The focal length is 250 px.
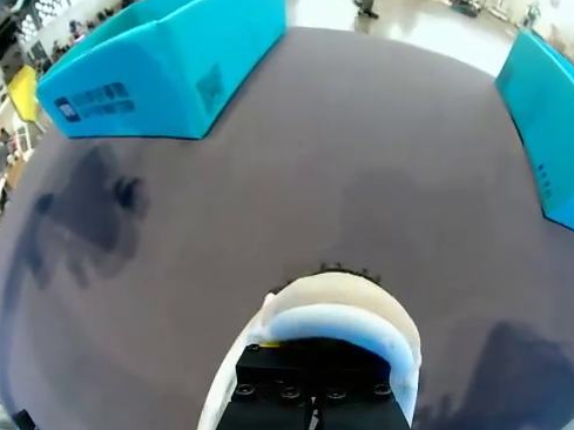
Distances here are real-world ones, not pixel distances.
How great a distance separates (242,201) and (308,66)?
0.740 ft

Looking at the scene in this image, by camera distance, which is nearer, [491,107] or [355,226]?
[355,226]

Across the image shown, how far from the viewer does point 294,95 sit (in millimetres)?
271

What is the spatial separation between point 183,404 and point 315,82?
36.4cm

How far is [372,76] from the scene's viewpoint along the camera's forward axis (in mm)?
283

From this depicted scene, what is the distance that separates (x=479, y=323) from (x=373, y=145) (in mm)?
193

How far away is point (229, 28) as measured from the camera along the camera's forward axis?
0.698 feet

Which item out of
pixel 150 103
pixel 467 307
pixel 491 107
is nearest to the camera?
pixel 467 307

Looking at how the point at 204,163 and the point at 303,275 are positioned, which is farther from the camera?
the point at 204,163

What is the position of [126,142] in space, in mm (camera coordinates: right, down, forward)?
(-219, -99, 272)

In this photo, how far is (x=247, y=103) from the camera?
10.69 inches

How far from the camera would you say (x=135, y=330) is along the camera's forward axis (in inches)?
6.63

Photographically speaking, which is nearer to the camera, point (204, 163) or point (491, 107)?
point (204, 163)

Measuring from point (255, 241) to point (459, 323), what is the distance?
0.178 meters

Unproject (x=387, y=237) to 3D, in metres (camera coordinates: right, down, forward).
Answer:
(0.080, 0.018, 0.184)

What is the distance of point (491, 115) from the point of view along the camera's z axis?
0.246 m

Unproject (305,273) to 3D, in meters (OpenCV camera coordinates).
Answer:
(0.014, 0.043, 0.179)

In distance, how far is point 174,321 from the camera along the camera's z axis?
0.559 feet

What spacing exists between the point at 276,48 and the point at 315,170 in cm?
26.2

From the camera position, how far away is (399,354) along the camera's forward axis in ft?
0.222

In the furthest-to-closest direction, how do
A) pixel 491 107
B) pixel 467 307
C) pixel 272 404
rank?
1. pixel 491 107
2. pixel 467 307
3. pixel 272 404

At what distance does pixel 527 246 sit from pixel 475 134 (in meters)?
0.151

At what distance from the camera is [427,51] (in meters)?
0.329
